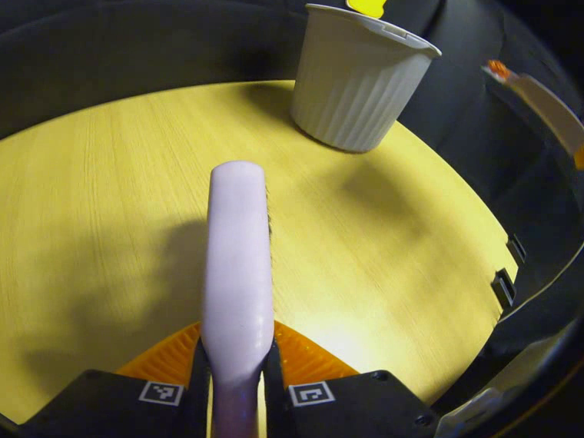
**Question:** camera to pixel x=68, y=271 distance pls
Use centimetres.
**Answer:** 15 centimeters, roughly.

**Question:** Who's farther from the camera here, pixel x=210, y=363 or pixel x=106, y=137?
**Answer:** It's pixel x=106, y=137.

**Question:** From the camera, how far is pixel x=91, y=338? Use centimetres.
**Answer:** Estimated at 13 centimeters.

